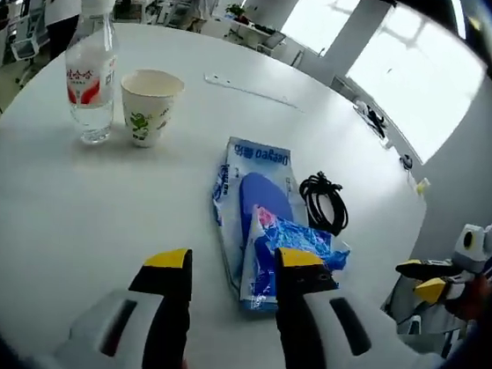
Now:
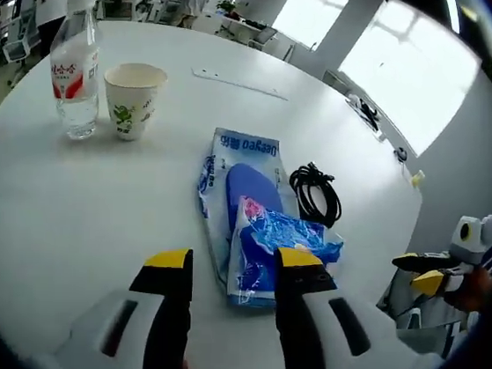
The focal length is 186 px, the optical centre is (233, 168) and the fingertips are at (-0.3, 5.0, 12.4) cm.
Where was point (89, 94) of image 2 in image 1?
[105, 100]
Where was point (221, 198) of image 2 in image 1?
[234, 206]
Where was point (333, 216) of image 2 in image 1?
[339, 224]
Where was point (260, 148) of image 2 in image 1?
[272, 157]
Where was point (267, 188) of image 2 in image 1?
[278, 196]
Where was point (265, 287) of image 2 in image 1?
[274, 292]
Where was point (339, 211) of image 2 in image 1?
[346, 220]
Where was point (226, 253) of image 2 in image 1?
[240, 260]
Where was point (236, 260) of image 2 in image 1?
[250, 267]
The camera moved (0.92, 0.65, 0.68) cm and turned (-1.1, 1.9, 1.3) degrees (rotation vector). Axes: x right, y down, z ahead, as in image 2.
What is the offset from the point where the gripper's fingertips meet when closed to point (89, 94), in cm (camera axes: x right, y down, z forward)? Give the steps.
Same point in image 1: (105, 100)
Lens distortion: too large to triangulate
Estimated depth ≈ 14.1 cm
Right of the camera ≈ -15.4 cm
Down from the camera ≈ -7.8 cm
Offset = (right, down, depth) − fingertips = (-15.4, -7.8, 14.1) − (-0.3, 5.0, 12.4) = (-15.1, -12.8, 1.7) cm
Would the fingertips close on that exact spot? no
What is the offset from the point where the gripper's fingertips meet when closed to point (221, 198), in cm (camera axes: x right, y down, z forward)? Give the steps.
Same point in image 1: (234, 206)
Lens distortion: small
Without the rotation = (234, 206) rotated by (1.1, -1.9, -1.3) degrees = (229, 202)
Disparity in x = 229 − 221 = 8 px, too small to triangulate
Estimated depth ≈ 20.6 cm
Right of the camera = (x − centre x) × depth / focal length = (221 − 233) × 20.6 / 186 = -1.3 cm
Down from the camera = (y − centre y) × depth / focal length = (198 − 168) × 20.6 / 186 = 3.3 cm
Offset = (right, down, depth) − fingertips = (-1.3, 3.3, 20.6) − (-0.3, 5.0, 12.4) = (-1.0, -1.7, 8.2) cm
Would the fingertips close on that exact spot? no
